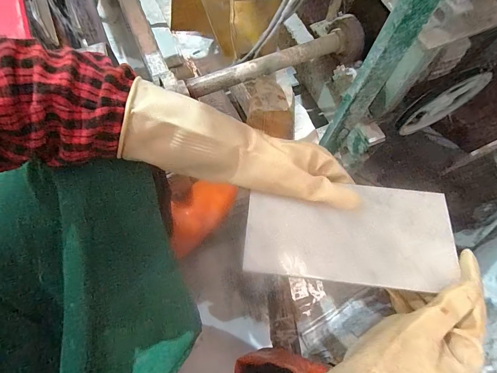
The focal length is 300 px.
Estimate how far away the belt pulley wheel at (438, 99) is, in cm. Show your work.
Edges: (395, 128), (492, 73)
Physical span ≈ 25.6 cm
Span in pixels = sqrt((492 - 395)^2 + (128 - 73)^2) = 112 px
Depth = focal length * physical span / span in pixels = 300 * 25.6 / 112 = 68.6 cm
